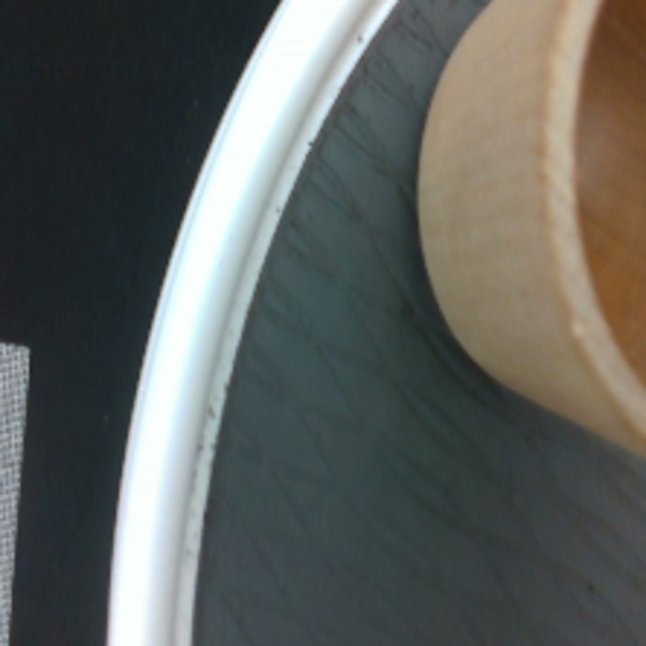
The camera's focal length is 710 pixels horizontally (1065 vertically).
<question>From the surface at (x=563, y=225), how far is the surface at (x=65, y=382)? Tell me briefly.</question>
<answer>Straight line: 10.7 in.</answer>
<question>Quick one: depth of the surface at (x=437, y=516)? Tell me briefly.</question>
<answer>6.4 in.</answer>
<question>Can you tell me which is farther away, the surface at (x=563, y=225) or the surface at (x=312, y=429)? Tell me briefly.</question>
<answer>The surface at (x=312, y=429) lies farther out.</answer>
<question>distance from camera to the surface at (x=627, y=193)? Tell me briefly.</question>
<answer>It's 5.8 in away.</answer>
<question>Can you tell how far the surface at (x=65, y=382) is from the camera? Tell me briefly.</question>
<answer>I'd estimate 12.6 in.</answer>
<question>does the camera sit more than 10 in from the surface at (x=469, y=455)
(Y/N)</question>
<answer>N.</answer>
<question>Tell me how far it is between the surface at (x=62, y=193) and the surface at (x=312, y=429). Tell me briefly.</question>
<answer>It's about 8.1 in.</answer>
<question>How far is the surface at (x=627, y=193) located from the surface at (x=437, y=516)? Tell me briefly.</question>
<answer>About 2.4 in, straight-line.</answer>
